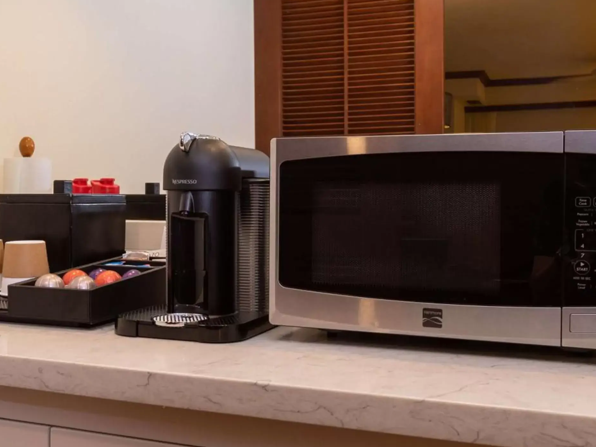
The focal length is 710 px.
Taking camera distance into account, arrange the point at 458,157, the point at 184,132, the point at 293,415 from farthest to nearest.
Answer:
the point at 184,132 → the point at 458,157 → the point at 293,415

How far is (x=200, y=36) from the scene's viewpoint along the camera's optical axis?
1487 millimetres

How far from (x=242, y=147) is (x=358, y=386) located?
489 mm

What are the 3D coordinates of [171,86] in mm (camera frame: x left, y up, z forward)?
(276, 298, 1519)

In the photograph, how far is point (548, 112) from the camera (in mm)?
1191

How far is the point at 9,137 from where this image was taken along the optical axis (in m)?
1.64

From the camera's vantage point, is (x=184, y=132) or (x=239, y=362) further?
(x=184, y=132)

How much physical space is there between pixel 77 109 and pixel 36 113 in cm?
11

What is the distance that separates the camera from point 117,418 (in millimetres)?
852

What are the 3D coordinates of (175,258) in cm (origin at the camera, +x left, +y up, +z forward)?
(18, -5, 105)

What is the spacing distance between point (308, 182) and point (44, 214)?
577mm

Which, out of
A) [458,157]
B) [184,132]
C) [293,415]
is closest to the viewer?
[293,415]

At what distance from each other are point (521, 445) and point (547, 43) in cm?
77

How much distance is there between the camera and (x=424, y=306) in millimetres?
904

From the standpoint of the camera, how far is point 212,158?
103 cm

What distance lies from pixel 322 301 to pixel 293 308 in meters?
0.04

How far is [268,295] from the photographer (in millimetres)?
1093

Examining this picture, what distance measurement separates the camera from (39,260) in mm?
1186

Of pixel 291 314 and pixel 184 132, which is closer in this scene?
pixel 291 314

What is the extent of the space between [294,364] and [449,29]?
2.40 ft

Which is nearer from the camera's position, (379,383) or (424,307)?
(379,383)

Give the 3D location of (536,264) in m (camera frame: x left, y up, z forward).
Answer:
(-0.28, -0.05, 0.86)

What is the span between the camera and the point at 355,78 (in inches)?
52.9
